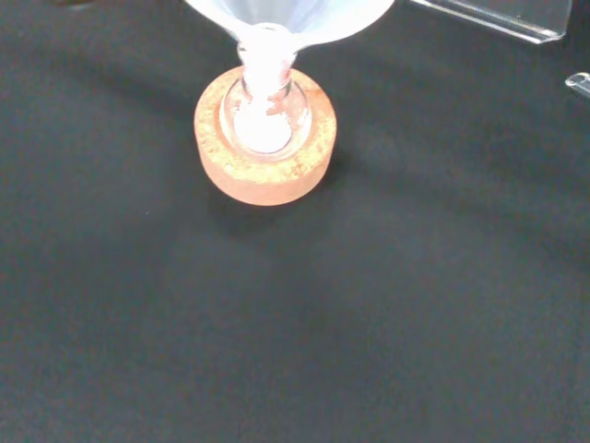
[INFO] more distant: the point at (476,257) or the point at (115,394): The point at (476,257)
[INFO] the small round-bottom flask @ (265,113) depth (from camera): 30 centimetres
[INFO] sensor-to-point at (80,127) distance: 33 centimetres
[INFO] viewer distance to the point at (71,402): 28 centimetres
